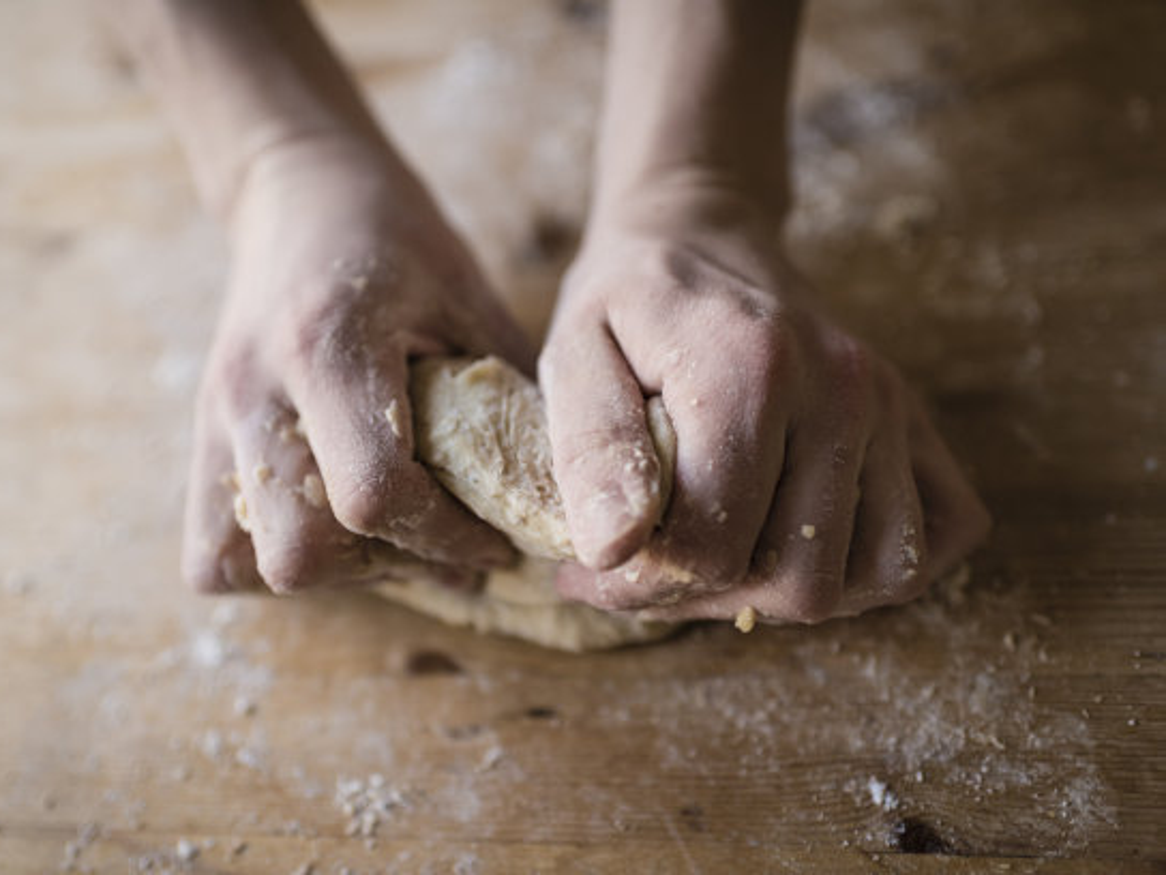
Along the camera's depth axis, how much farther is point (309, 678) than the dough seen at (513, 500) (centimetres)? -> 6.7
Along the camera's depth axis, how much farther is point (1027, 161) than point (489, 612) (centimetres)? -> 7.8
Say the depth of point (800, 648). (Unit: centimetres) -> 36.2
